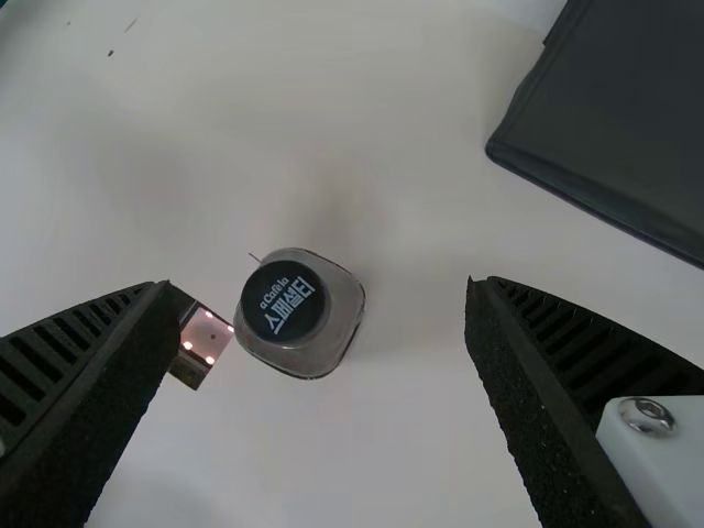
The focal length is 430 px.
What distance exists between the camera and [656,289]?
0.35m

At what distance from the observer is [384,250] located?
36.3 centimetres

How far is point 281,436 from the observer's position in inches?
13.21

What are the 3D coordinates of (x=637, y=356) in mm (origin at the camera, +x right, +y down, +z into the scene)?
(51, 17, 77)

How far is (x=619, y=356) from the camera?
78 millimetres

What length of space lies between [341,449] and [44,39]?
1.547 feet

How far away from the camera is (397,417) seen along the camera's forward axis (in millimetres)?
335

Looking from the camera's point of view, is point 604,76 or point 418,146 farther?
point 418,146

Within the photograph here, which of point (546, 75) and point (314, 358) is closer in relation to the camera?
point (314, 358)

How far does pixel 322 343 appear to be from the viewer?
220 millimetres

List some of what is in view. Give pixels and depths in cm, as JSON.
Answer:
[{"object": "bottle", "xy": [343, 309], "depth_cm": 22.9}]

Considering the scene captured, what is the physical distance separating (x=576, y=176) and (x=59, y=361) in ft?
1.18

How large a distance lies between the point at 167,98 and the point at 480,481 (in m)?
0.42

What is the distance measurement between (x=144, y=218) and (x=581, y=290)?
375 mm

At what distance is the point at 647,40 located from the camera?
21.1 centimetres

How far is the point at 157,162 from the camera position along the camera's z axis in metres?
0.39

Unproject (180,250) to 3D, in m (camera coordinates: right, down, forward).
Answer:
(-0.147, -0.011, 0.368)
